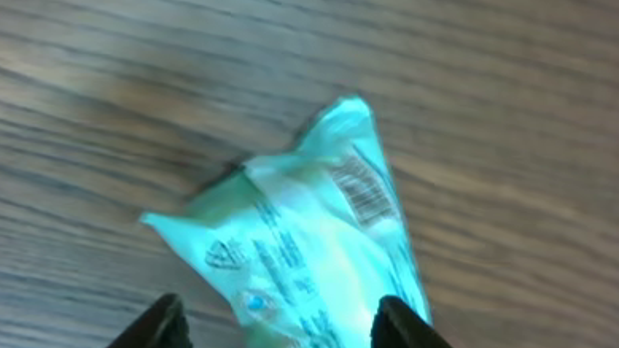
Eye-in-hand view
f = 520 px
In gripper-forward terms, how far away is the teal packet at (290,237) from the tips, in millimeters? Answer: 51 mm
